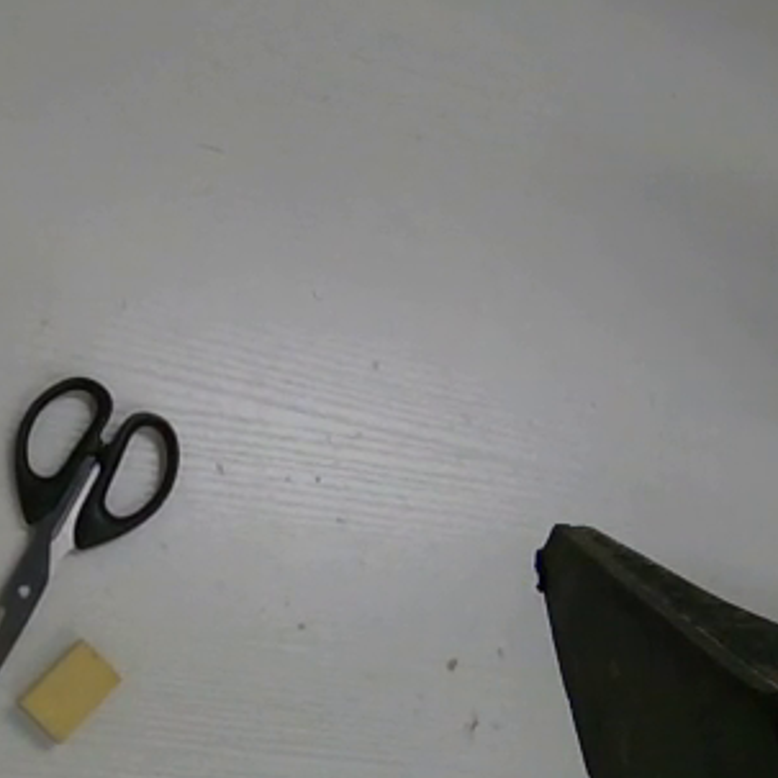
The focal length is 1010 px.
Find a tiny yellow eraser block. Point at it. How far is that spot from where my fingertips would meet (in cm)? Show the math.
Where the fingertips would meet: pixel (242, 545), depth ≈ 14.9 cm
Tiny yellow eraser block: pixel (78, 684), depth ≈ 37.3 cm
Ahead = object depth - fingertip depth = 37.3 - 14.9 = 22.4 cm
Right of the fingertips ≈ -7.0 cm
Down from the fingertips ≈ 7.6 cm
Distance = √(ahead² + right² + down²) = √(22.4² + (-7.0)² + 7.6²) = 24.7 cm
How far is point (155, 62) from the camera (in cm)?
45.7
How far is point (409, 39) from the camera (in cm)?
50.8
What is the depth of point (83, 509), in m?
0.392
